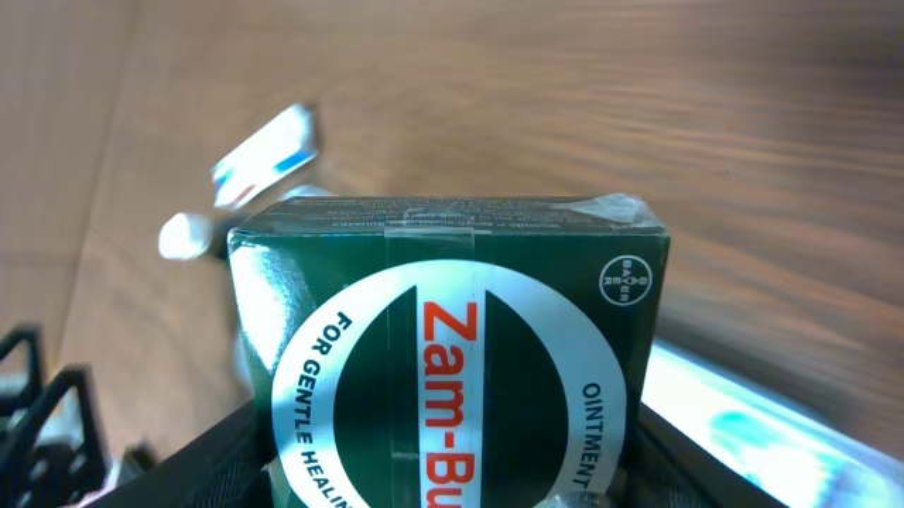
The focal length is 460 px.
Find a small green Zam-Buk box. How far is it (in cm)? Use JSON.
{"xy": [447, 316], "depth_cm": 6.9}
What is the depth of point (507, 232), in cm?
6.5
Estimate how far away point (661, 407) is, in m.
0.243
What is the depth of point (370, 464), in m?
0.076
